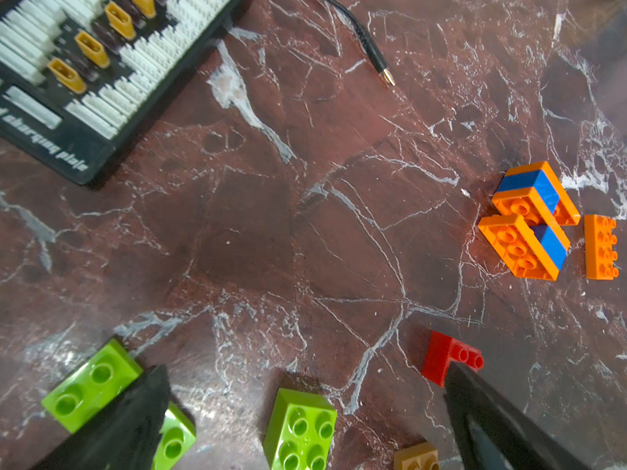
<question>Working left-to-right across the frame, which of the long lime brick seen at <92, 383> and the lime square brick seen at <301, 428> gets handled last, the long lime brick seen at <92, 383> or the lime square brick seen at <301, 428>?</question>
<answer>The lime square brick</answer>
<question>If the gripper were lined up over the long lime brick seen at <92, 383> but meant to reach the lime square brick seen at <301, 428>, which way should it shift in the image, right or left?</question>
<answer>Right</answer>
